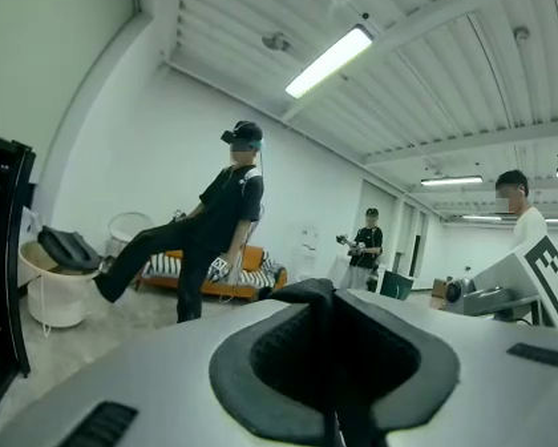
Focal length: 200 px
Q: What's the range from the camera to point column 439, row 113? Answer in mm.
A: 1714mm
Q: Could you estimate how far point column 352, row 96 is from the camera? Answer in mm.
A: 2109mm
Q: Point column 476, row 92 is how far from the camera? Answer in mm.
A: 1147mm
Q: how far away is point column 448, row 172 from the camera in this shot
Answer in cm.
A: 292cm
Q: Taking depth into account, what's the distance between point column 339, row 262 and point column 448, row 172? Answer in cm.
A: 285cm
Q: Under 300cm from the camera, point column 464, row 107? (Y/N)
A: Y
